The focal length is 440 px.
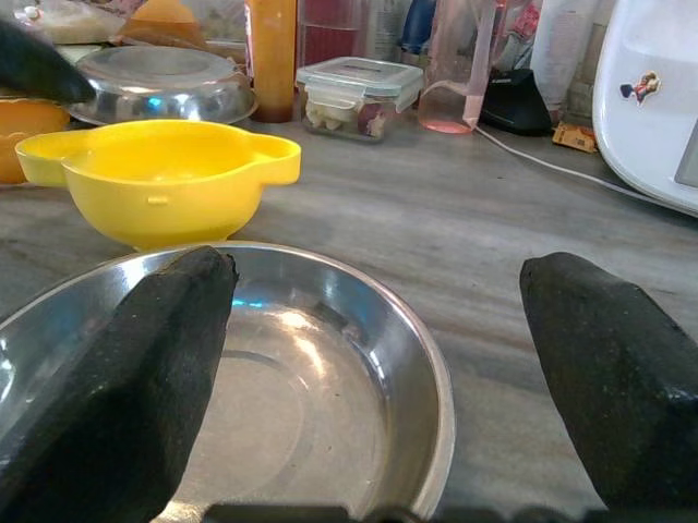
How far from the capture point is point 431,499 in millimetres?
118

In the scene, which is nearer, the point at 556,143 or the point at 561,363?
the point at 561,363

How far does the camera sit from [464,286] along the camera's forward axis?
0.251 m

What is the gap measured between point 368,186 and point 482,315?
0.167 metres

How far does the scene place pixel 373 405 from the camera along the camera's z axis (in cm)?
16.3

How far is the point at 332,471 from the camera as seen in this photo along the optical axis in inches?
5.72

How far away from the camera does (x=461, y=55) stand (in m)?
0.486

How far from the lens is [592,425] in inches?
2.87

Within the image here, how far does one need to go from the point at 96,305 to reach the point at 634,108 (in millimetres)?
408

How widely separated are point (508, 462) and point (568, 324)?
0.101m

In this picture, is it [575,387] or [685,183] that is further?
[685,183]

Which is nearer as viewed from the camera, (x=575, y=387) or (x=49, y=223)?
(x=575, y=387)

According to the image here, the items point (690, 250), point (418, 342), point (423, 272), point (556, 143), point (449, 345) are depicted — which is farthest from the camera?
point (556, 143)

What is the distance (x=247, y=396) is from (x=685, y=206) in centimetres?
35.4

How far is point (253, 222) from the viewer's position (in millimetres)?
290

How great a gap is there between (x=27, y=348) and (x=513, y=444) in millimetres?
181

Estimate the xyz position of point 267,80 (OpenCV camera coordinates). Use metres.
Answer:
(-0.084, -0.183, 0.462)

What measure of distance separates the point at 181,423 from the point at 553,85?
583 millimetres

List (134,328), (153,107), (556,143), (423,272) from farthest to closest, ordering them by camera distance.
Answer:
(556,143)
(153,107)
(423,272)
(134,328)

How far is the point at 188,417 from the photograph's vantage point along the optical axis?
0.240 feet

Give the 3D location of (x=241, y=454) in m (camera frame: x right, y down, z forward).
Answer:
(-0.037, 0.069, 0.151)

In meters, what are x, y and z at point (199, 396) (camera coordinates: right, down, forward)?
(-0.026, 0.025, 0.076)

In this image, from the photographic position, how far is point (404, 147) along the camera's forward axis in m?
0.453
